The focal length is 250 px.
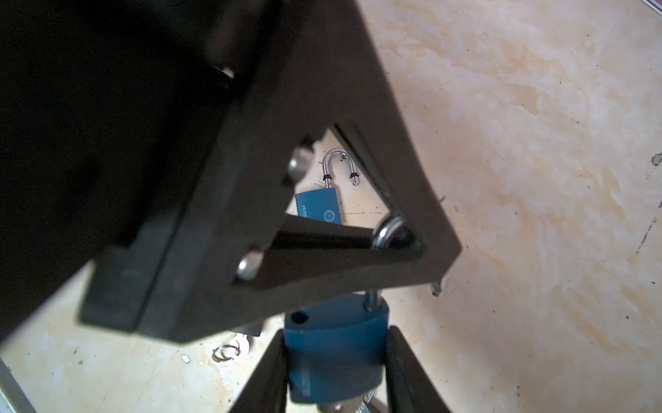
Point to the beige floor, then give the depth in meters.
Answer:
(528,162), 0.244 meters

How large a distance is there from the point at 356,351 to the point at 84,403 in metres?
0.260

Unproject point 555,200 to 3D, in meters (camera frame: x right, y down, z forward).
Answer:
(0.219, -0.005, 0.238)

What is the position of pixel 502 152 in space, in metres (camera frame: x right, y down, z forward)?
(0.172, -0.051, 0.246)

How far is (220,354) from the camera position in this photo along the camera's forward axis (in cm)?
20.9

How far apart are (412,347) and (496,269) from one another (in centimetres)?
10.2

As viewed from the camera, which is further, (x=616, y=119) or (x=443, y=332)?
(x=616, y=119)

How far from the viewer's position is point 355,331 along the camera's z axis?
0.083 meters

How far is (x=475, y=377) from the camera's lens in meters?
0.209

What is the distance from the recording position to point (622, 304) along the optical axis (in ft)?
0.728

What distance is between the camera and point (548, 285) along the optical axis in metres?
0.224

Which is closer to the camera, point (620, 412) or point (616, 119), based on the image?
point (620, 412)

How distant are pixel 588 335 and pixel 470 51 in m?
0.281

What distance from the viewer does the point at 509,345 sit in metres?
0.214

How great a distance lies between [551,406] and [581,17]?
381 millimetres

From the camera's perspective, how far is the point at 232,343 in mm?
209

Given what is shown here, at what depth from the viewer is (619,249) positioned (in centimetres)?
23.1

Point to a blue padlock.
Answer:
(334, 332)

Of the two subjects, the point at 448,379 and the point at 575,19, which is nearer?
the point at 448,379
